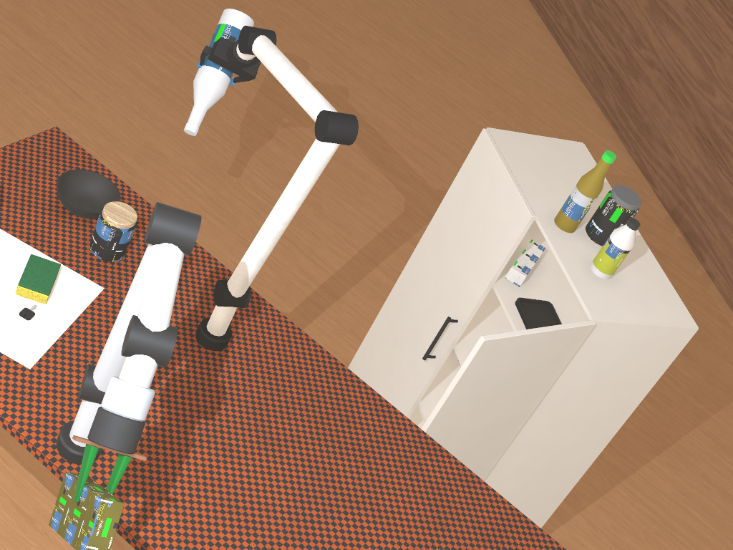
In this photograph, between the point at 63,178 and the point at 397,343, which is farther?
the point at 397,343

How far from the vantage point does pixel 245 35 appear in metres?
2.626

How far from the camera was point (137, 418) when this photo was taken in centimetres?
198.4

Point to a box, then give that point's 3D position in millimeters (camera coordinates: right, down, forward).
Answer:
(86, 515), at (-426, 365, 1942)

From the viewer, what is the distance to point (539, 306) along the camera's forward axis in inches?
130.65

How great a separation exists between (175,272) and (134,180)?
230.3 centimetres

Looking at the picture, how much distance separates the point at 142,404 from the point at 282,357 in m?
0.885

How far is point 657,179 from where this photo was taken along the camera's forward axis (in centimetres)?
557.2

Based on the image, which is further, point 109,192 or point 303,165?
point 109,192

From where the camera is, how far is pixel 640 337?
304.5cm

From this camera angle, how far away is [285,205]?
2480 millimetres

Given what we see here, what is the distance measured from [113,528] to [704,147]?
3.951m

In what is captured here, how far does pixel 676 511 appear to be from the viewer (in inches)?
161.01

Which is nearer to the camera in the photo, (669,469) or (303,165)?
(303,165)

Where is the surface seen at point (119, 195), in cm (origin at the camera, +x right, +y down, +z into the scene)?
(-57.3, -18.5, 296.0)

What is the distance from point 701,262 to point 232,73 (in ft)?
9.683

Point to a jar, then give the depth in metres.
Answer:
(113, 231), 2.796 metres

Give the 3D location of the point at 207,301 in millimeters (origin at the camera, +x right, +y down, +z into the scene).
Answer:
(-360, 59, 2894)

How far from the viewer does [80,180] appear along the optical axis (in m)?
2.981
